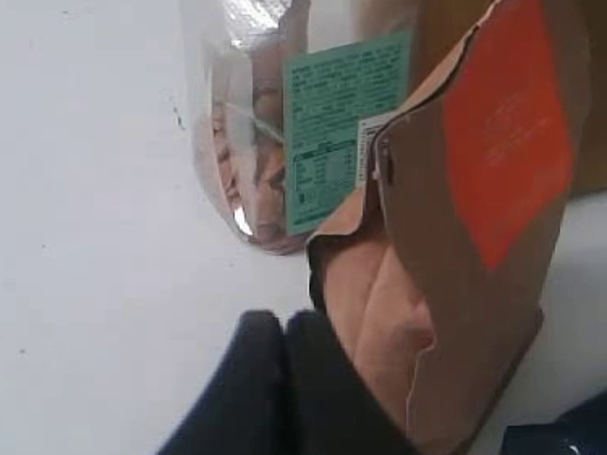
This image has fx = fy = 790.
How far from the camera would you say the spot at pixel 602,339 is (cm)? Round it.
35 cm
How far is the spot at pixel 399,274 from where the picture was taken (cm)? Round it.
22 cm
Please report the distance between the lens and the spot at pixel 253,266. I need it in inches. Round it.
15 in
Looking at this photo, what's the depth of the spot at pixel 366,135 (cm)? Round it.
36 cm
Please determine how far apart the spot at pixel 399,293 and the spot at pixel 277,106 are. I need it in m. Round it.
0.14 m
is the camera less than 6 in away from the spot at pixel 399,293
nope
